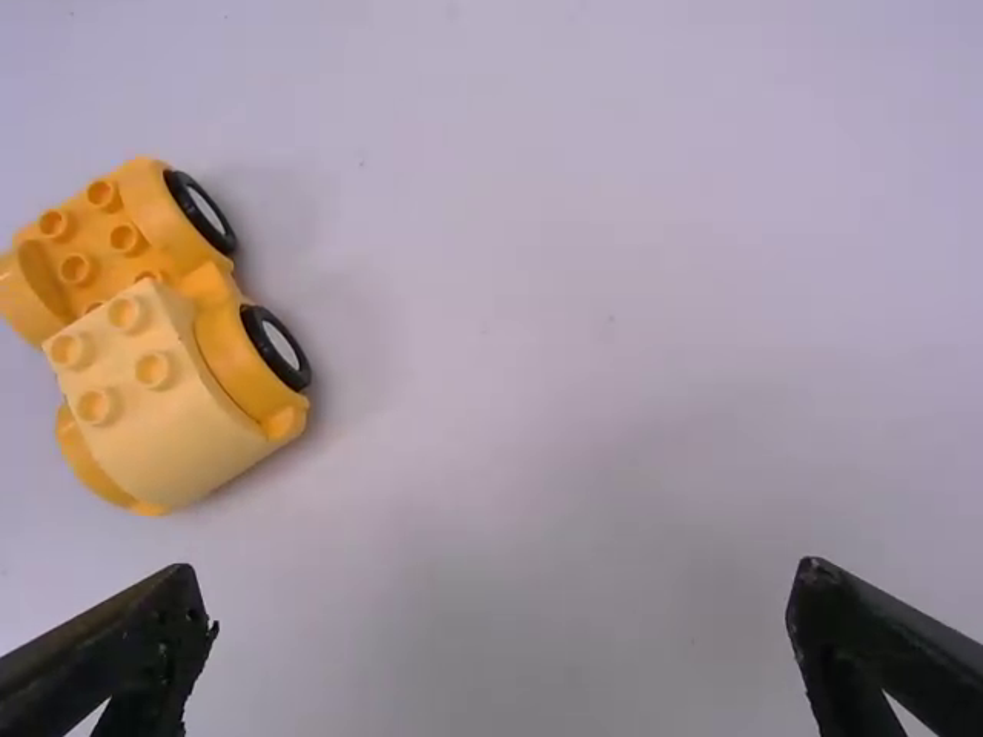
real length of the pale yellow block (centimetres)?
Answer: 5.3 cm
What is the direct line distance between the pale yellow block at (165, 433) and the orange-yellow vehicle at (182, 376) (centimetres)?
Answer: 1.4 cm
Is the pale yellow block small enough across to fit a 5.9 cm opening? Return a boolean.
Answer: True
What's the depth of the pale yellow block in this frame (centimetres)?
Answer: 14.2 cm
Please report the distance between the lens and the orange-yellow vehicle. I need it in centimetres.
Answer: 14.1 cm
